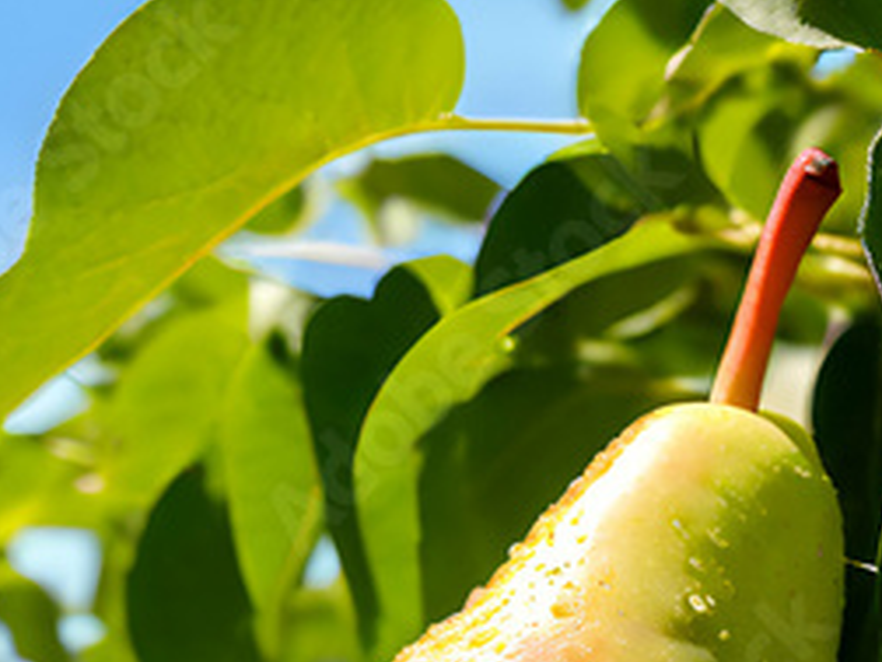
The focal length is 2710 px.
Query: depth from camera for the pear stem seen at <775, 278>
a. 40 millimetres
b. 79 millimetres
c. 157 millimetres
d. 312 millimetres
Result: d
Query: How wide is the pear stem seen at <775, 278>, for grasping purposes?
Result: 5 millimetres
Query: please estimate depth for the sunlit leaf seen at <159, 180>
a. 165 millimetres
b. 309 millimetres
Result: b
Query: how long is the thing, the pear stem seen at <775, 278>
a. 54 millimetres
b. 31 millimetres
c. 94 millimetres
d. 162 millimetres
Result: b
